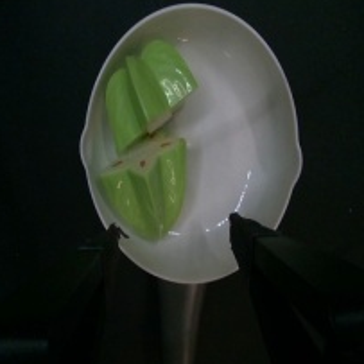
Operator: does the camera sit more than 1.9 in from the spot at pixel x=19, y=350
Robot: Yes
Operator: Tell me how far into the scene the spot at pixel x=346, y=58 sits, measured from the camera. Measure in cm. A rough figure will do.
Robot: 20 cm from the camera.
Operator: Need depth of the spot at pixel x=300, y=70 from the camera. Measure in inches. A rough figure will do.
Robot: I'd say 8 in.
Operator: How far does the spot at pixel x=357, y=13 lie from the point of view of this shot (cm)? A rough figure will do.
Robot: That's 19 cm.
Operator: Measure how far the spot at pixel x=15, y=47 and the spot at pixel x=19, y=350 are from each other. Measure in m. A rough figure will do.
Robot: It comes to 0.18 m.
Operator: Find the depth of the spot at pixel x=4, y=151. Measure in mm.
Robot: Around 207 mm.
